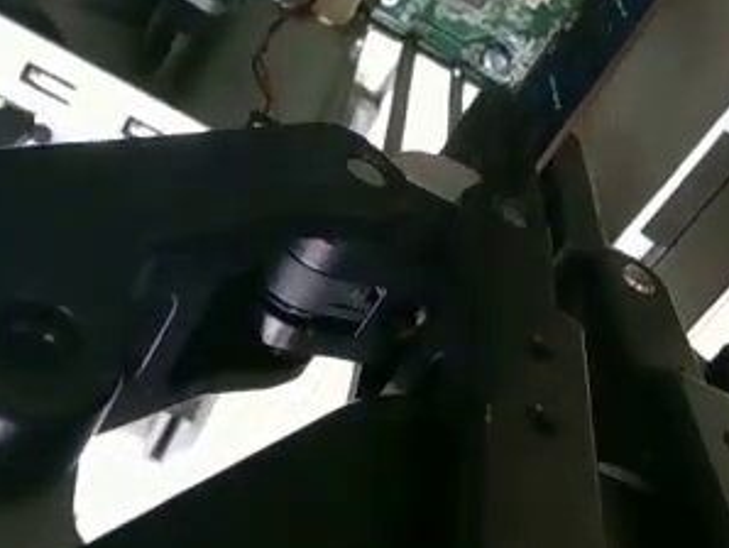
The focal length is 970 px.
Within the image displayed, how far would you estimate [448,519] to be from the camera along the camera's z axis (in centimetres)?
7.3

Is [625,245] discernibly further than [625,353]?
Yes

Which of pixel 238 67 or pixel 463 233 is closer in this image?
pixel 463 233

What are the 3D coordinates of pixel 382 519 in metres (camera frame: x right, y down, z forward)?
(0.002, 0.019, 0.078)

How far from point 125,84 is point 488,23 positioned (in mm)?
181

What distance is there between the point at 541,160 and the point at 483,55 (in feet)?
0.737

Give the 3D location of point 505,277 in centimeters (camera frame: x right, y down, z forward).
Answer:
(1.5, 0.0, 10.0)

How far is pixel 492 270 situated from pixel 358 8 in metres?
0.257

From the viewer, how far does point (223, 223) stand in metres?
0.094

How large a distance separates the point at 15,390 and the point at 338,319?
4.5cm

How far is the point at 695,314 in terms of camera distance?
0.220 metres

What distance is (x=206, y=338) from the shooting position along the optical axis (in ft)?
0.338

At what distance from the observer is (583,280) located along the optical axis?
0.118 metres

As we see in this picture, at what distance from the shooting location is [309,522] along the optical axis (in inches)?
2.95

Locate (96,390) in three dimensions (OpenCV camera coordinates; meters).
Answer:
(-0.019, 0.008, 0.074)

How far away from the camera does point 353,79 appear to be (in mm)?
306

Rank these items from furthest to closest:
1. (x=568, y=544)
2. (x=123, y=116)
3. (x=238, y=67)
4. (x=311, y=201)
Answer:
(x=238, y=67)
(x=123, y=116)
(x=311, y=201)
(x=568, y=544)

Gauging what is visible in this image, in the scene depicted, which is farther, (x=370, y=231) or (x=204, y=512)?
(x=370, y=231)

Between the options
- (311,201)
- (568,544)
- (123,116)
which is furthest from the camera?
(123,116)

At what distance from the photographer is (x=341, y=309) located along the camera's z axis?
0.362ft

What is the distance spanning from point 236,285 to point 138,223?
0.060 feet

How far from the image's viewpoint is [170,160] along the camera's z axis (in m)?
0.099
